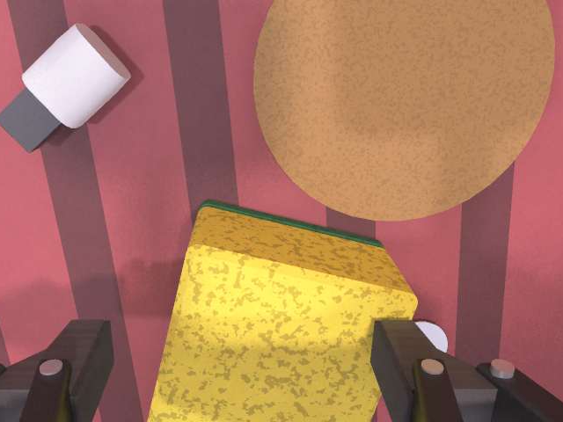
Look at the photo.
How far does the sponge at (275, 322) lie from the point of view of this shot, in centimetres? Approx. 13.2 centimetres.
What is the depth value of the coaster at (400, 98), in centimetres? Approx. 15.1 centimetres.
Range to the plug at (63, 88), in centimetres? Approx. 13.4 centimetres.
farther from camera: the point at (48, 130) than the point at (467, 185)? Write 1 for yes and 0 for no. 0
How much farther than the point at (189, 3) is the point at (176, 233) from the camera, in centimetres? Approx. 2.2 centimetres.
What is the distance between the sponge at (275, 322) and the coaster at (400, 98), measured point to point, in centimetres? Approx. 7.4 centimetres.
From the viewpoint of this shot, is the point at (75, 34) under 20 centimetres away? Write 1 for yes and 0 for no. 1
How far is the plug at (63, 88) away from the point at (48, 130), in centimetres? Approx. 1.3 centimetres.
